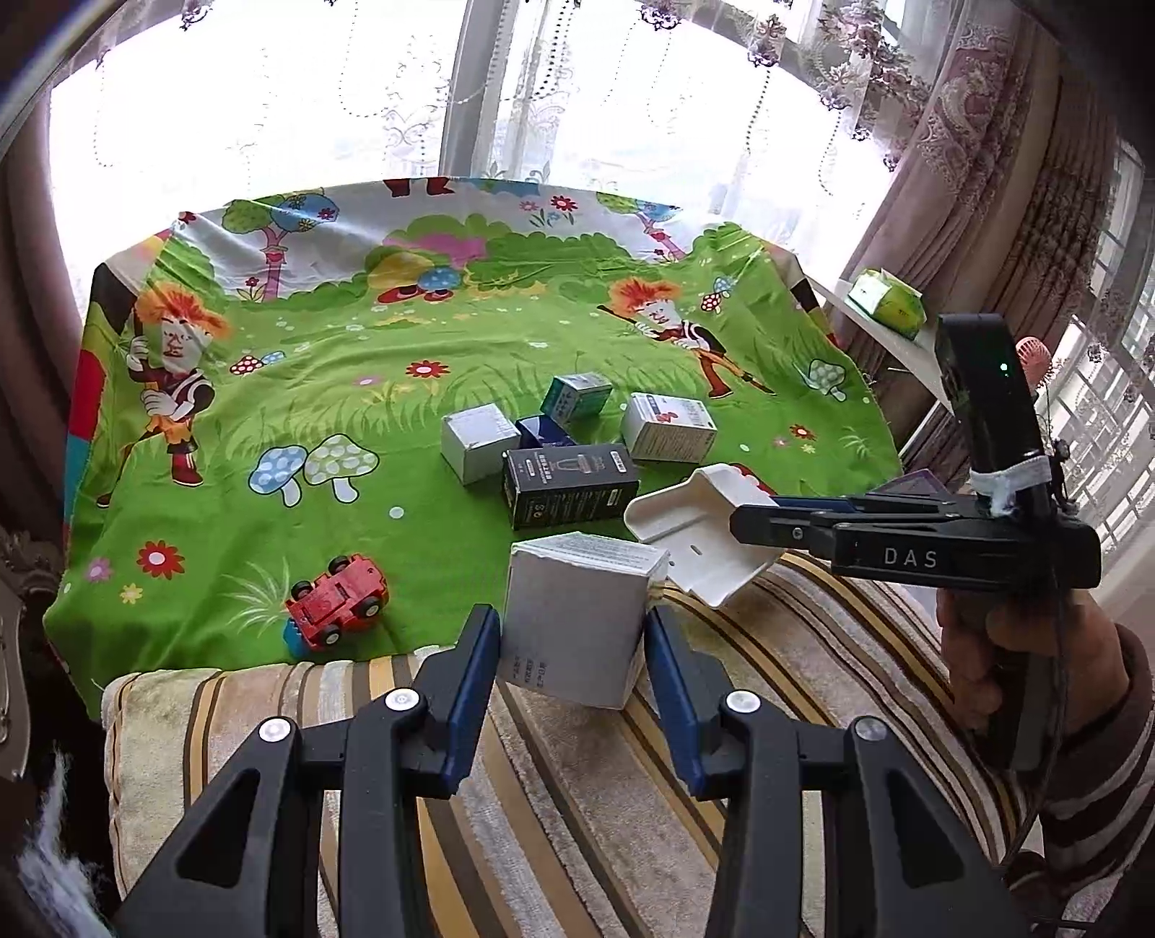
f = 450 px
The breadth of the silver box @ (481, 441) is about 58 millimetres.
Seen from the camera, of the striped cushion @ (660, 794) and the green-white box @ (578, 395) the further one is the green-white box.
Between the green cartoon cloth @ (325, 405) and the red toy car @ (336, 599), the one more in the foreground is the red toy car.
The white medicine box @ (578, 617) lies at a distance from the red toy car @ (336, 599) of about 158 millimetres.
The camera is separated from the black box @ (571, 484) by 277 millimetres.
